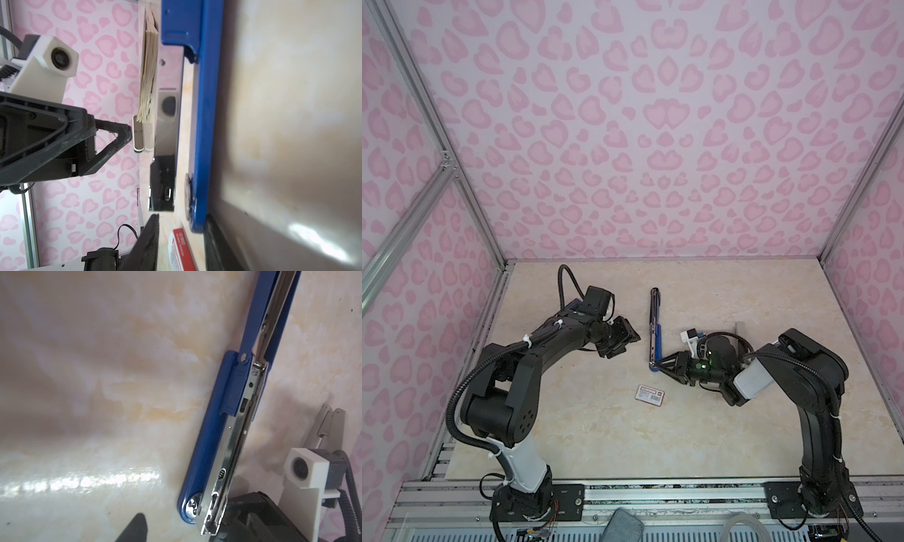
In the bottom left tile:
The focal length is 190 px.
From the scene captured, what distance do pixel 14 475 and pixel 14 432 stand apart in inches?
0.89

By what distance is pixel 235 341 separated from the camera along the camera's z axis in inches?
6.31

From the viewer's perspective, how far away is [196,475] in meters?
0.168

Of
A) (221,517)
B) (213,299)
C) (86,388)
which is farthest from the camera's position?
(221,517)

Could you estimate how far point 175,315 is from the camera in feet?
0.418

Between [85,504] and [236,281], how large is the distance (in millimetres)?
186

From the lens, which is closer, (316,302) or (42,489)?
(42,489)

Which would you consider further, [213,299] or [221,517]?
[221,517]

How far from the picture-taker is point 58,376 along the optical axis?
0.103 meters

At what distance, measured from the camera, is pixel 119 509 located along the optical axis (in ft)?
0.467

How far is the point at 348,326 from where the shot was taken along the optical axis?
0.274 metres

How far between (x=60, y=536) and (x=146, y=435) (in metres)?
0.082

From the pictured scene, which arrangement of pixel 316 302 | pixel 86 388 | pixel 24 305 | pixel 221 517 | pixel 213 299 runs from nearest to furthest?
pixel 24 305, pixel 86 388, pixel 213 299, pixel 221 517, pixel 316 302

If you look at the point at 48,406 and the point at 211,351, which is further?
the point at 211,351

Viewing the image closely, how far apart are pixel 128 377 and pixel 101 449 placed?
0.153 feet

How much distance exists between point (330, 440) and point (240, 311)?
0.860 feet

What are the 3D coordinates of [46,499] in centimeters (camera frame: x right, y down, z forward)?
(-7.9, 5.2, 11.4)

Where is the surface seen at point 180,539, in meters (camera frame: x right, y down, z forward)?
(0.000, 0.132, 0.191)

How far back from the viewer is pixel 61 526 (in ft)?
0.401

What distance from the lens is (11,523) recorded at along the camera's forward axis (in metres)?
0.108

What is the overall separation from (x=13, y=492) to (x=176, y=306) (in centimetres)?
13.7

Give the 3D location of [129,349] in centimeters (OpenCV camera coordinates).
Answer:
(-3.0, -3.2, 11.8)

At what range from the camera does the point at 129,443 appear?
0.436ft
